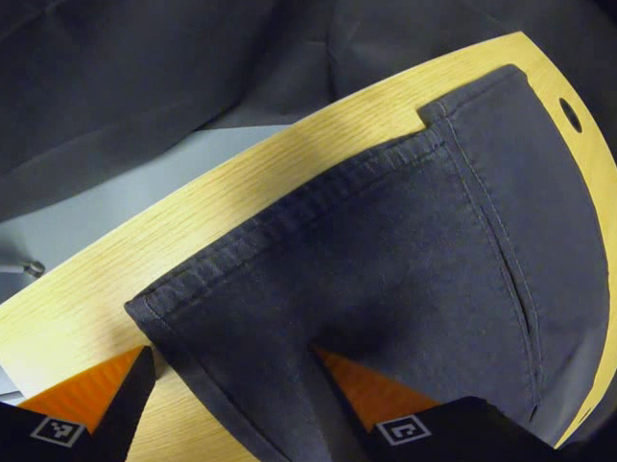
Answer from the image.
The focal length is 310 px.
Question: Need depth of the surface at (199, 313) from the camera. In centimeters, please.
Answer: 14.6 cm.

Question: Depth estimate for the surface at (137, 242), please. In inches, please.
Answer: 5.7 in.

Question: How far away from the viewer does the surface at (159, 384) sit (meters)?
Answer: 0.141 m.

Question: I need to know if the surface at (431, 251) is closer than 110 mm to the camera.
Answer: No.

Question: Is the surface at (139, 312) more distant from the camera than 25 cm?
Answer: No.

